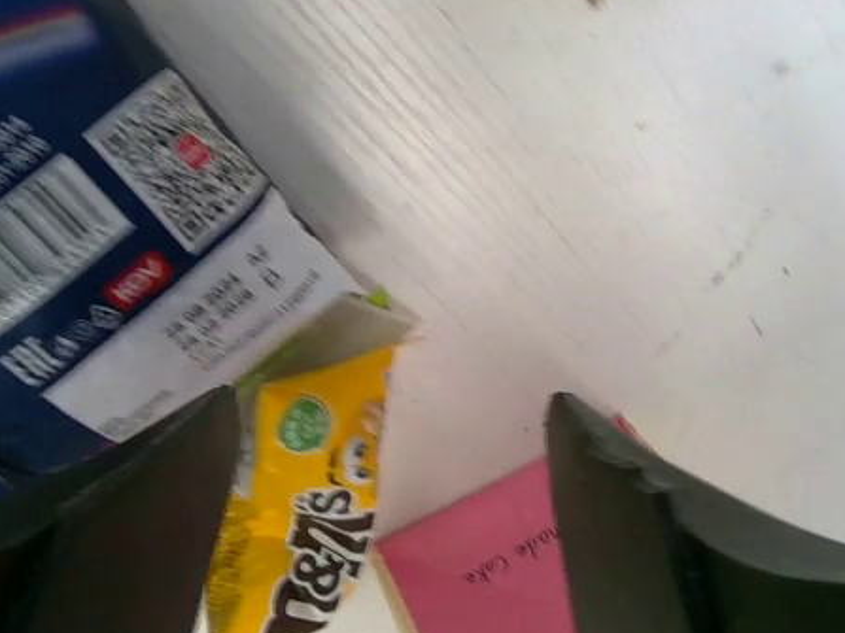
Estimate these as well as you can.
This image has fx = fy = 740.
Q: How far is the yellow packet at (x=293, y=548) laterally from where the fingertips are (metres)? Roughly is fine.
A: Approximately 0.03 m to the left.
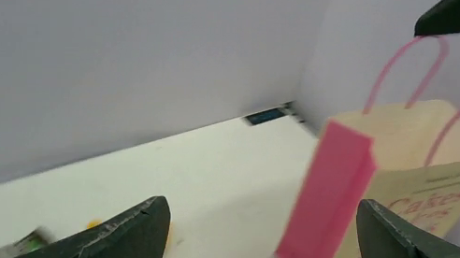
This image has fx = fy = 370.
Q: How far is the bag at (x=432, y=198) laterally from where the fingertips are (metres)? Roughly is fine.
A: Approximately 0.18 m to the right.
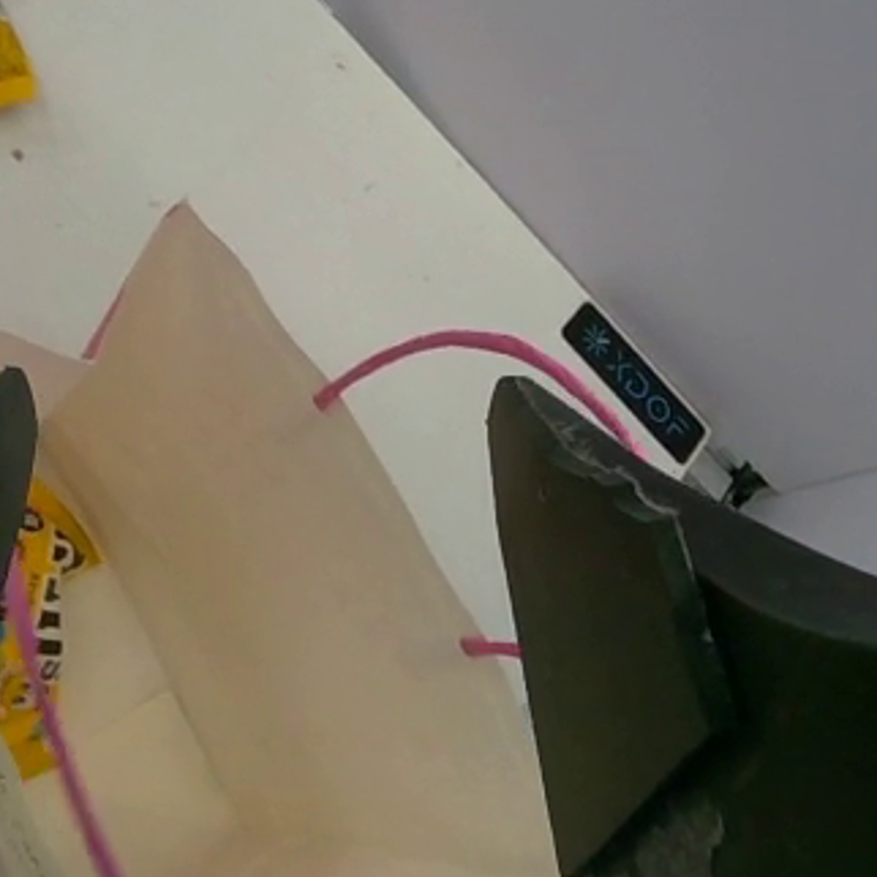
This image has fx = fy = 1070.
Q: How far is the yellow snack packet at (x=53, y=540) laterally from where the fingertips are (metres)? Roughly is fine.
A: Approximately 0.11 m to the left.
